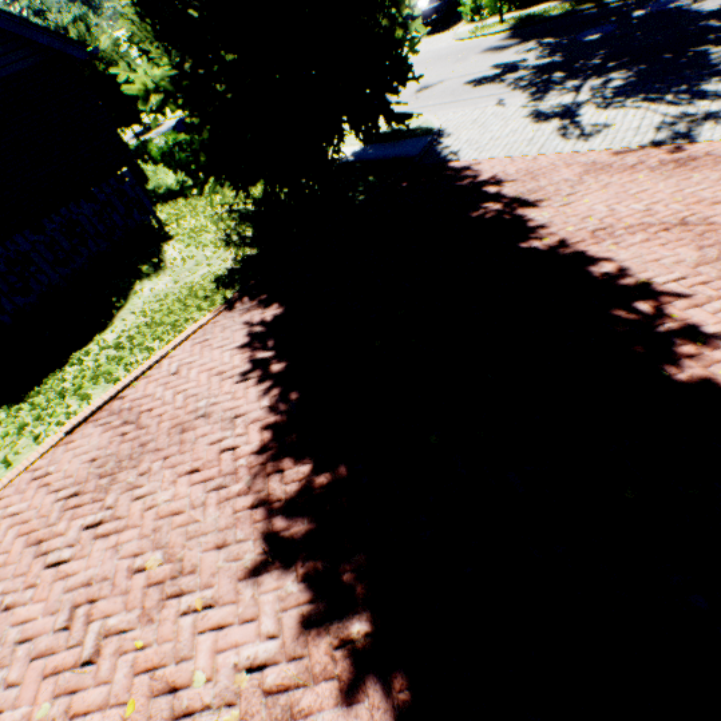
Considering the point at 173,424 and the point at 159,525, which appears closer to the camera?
the point at 159,525

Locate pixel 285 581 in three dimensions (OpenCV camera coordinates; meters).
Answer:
(-0.60, 1.75, 3.38)

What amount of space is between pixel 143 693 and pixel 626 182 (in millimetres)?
9186

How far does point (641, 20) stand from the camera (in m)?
13.9

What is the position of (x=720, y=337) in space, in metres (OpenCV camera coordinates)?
(3.42, -0.22, 4.18)

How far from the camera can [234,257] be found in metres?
9.22

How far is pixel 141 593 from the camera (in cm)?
363

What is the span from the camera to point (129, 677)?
3129 mm

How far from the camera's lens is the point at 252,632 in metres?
3.15

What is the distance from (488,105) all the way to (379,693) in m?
14.4

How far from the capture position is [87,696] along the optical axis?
3.11m

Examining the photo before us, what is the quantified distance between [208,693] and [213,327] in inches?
204

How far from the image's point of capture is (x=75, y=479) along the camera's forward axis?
4987 mm

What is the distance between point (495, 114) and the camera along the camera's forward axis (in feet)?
39.4

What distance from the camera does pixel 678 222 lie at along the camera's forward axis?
599 cm

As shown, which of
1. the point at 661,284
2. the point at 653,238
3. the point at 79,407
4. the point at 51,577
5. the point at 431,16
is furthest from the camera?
the point at 431,16

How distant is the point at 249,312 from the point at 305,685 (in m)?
5.41

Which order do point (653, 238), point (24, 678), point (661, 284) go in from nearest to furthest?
point (24, 678) → point (661, 284) → point (653, 238)

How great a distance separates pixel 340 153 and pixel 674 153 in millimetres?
8317

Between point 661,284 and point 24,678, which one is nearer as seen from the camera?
point 24,678

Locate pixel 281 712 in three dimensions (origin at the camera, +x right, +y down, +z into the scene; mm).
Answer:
(-512, 2248, 2727)

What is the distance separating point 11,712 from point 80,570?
105cm

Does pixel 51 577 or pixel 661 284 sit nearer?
pixel 51 577
